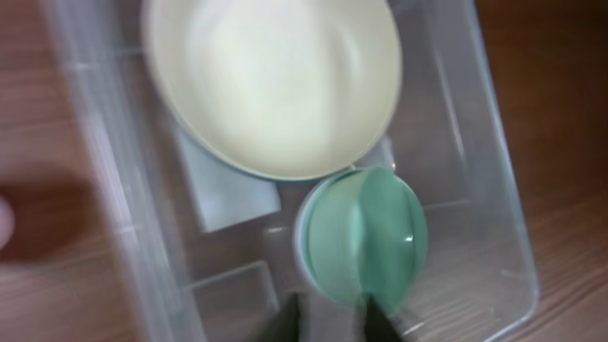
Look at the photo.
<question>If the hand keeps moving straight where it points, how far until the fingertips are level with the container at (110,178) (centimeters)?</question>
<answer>around 17.7cm</answer>
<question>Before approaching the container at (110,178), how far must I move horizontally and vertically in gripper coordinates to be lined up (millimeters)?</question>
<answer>left 182mm, then down 41mm</answer>
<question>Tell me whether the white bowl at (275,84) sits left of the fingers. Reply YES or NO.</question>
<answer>YES</answer>
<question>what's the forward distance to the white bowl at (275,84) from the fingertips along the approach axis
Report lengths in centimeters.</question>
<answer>around 24.8cm</answer>
